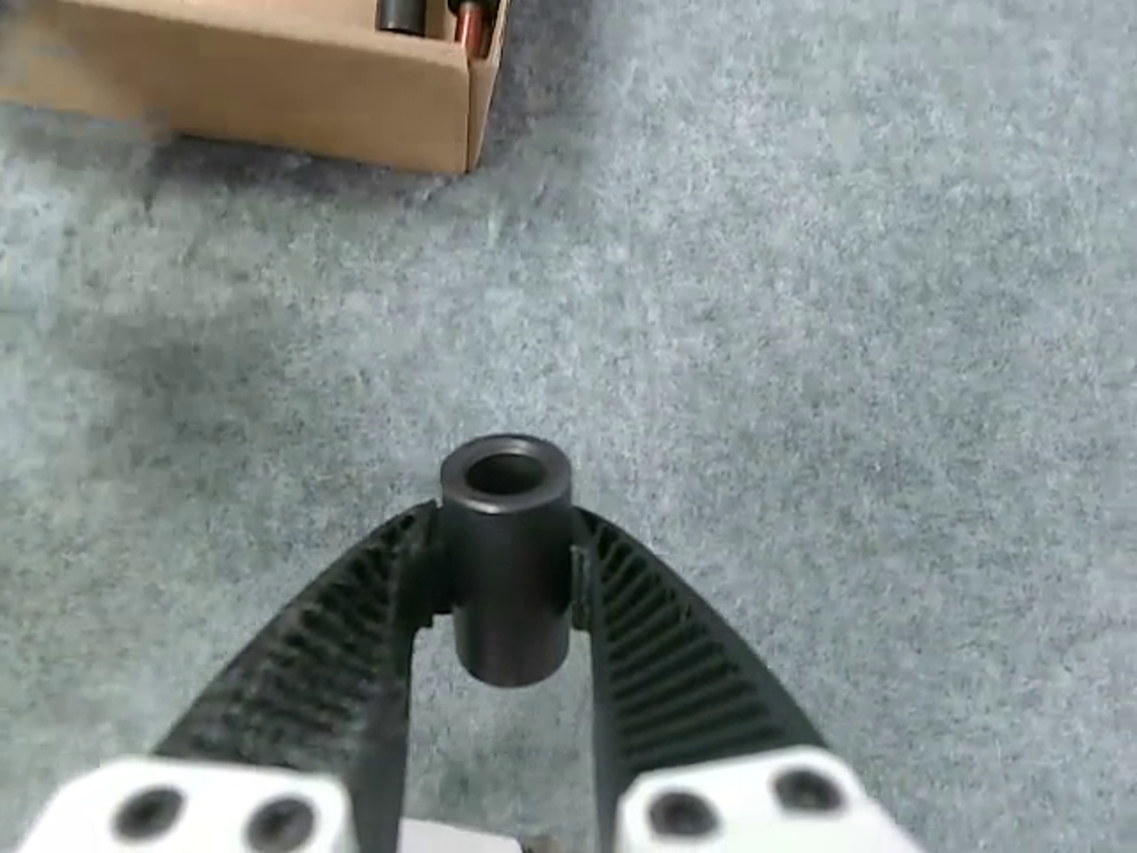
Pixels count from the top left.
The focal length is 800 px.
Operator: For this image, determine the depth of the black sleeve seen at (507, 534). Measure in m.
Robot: 0.121m
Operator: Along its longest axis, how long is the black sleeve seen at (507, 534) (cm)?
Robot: 4.2cm
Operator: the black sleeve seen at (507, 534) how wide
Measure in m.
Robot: 0.018m
